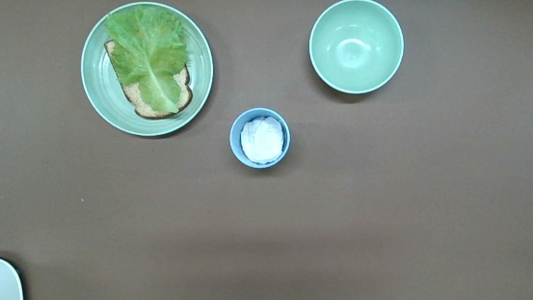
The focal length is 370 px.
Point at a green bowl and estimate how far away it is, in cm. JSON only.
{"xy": [356, 37], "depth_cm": 56.8}
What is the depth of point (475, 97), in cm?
59.0
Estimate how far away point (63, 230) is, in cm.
60.2
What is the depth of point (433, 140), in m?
0.594
